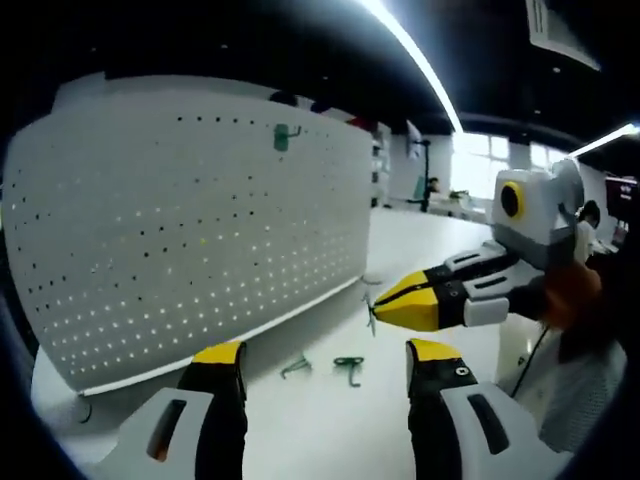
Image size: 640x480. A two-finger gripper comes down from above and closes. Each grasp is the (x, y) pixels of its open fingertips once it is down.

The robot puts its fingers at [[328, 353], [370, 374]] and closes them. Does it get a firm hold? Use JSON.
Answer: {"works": false, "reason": "slips"}

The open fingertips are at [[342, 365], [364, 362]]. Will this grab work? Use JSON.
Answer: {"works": false, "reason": "finger_hits_object"}

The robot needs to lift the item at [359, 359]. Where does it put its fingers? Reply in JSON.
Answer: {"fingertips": [[323, 363], [373, 363]]}

